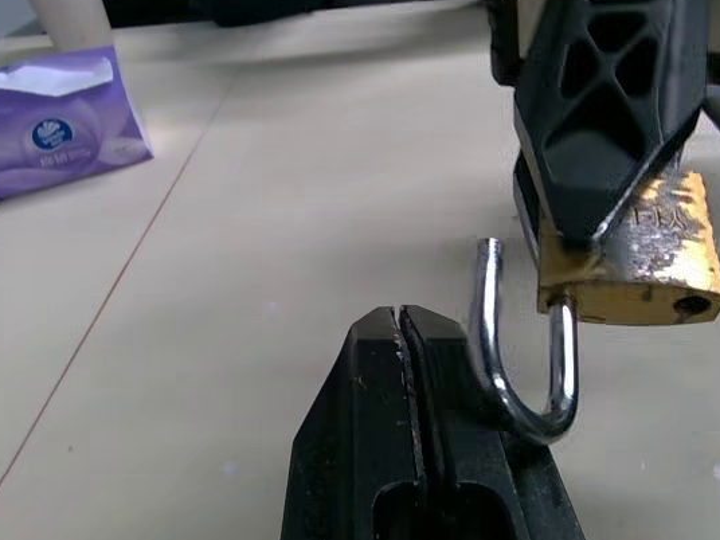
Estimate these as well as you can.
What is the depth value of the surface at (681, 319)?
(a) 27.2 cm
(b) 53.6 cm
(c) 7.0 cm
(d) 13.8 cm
(c)
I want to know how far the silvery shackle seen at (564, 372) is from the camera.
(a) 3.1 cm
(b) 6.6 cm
(b)
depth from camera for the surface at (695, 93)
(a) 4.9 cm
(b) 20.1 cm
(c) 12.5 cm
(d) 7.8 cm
(d)
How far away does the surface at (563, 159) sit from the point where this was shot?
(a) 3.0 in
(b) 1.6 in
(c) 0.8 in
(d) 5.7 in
(a)
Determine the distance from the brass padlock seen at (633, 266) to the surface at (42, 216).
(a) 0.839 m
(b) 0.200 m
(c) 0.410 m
(c)
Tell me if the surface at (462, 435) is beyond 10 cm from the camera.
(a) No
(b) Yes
(a)
